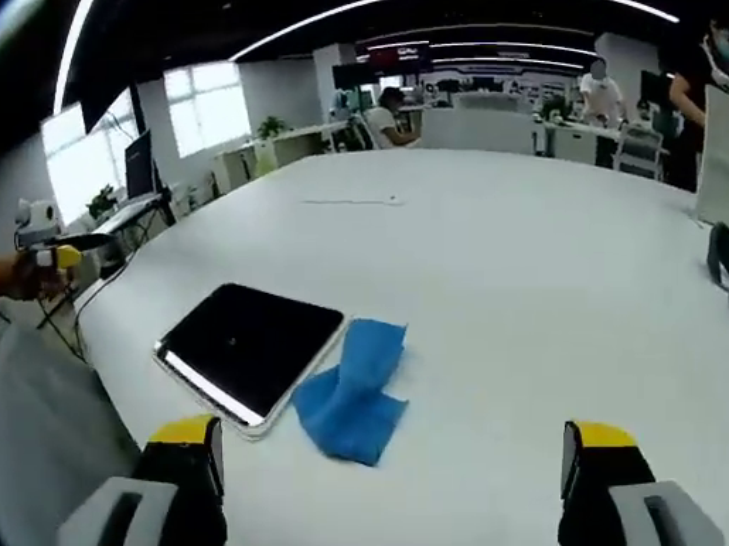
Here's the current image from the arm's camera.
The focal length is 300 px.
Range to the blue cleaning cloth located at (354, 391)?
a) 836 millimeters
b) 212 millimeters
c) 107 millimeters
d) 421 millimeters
b) 212 millimeters
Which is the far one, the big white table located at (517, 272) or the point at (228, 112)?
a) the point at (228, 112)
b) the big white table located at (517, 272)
a) the point at (228, 112)
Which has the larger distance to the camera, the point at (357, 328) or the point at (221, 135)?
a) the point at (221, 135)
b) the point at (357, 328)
a) the point at (221, 135)
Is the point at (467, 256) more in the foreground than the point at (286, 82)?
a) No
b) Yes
b) Yes
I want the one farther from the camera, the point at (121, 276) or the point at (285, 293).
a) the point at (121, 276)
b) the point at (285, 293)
a) the point at (121, 276)
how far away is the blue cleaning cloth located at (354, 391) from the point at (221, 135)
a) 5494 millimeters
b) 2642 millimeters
a) 5494 millimeters
